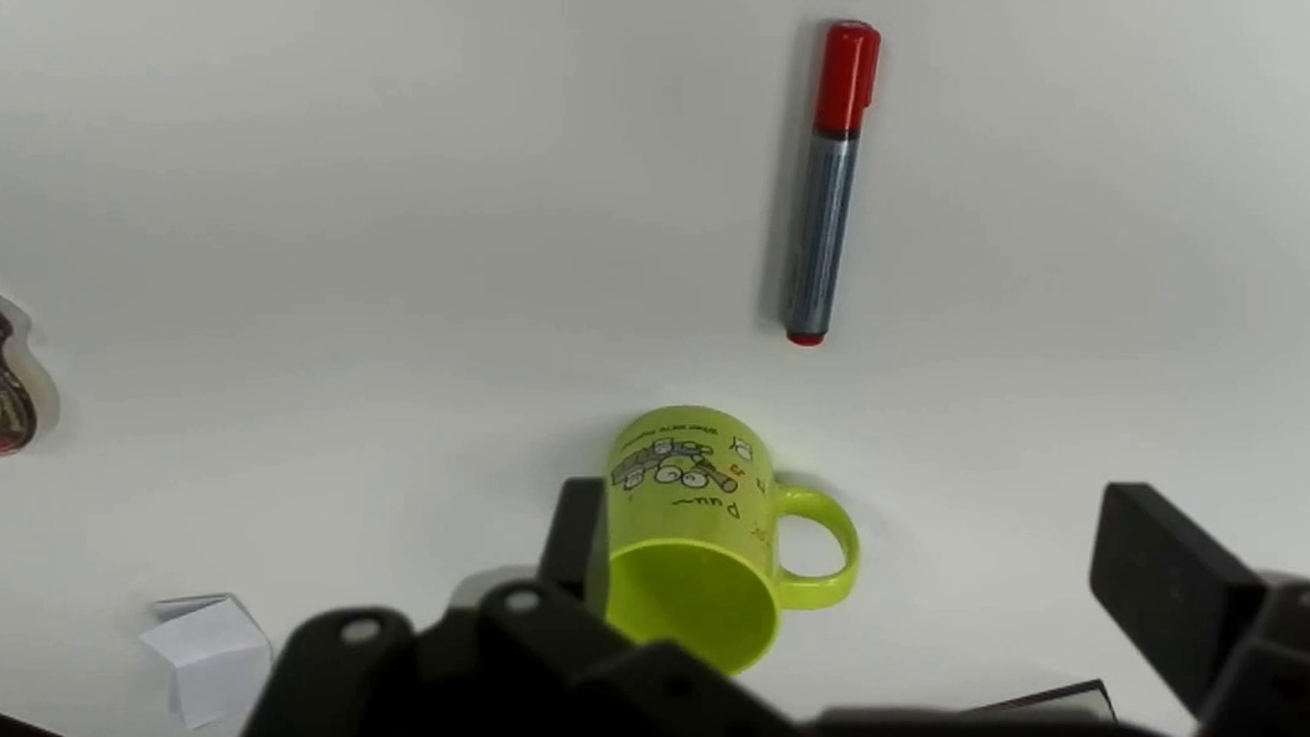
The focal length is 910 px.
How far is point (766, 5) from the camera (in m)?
0.333
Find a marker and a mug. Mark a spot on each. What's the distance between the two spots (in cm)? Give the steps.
Marker: pixel (850, 35), depth ≈ 32.5 cm
Mug: pixel (696, 498), depth ≈ 37.6 cm
Difference in the image plane ≈ 17.9 cm
Depth difference = 37.6 - 32.5 = 5.1 cm
Distance = sqrt(difference in the image plane^2 + depth difference^2) = sqrt(17.9^2 + 5.1^2) = 18.6 cm
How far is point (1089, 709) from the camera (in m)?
0.534
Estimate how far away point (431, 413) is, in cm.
44.4
